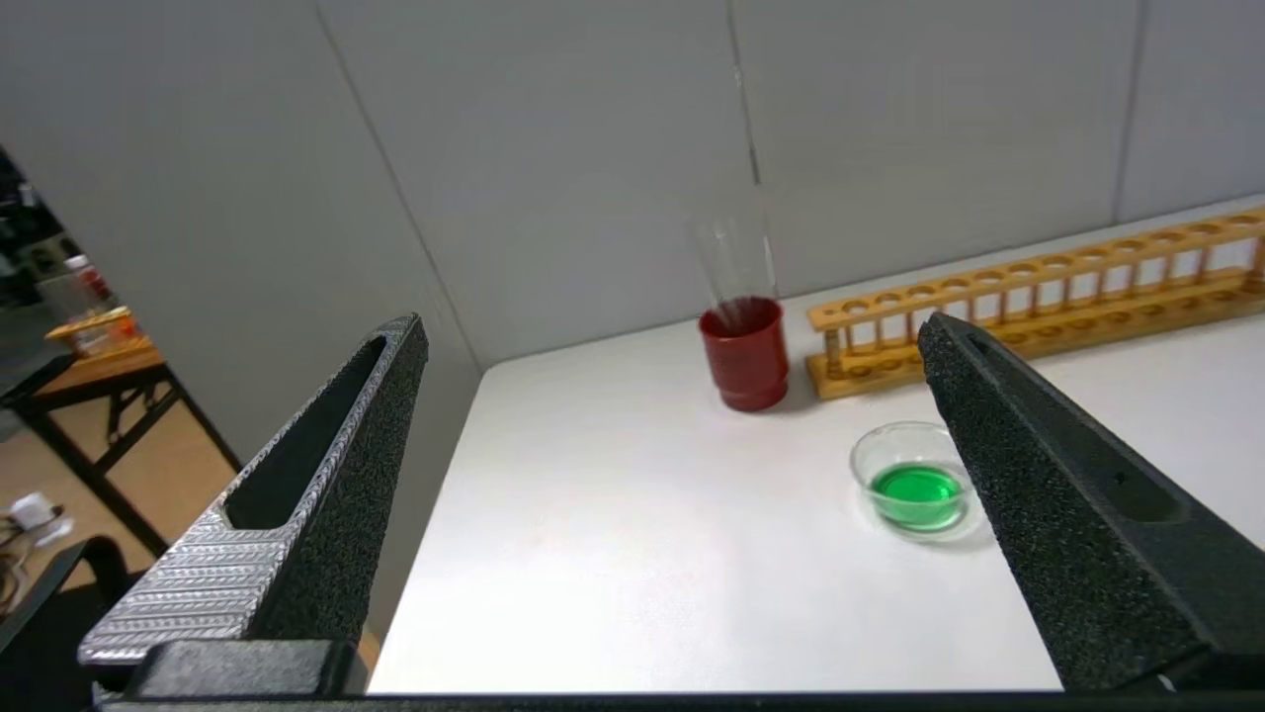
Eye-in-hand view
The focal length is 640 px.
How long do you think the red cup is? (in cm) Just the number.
10.0
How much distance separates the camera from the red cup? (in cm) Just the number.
58.5
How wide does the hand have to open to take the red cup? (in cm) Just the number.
7.1
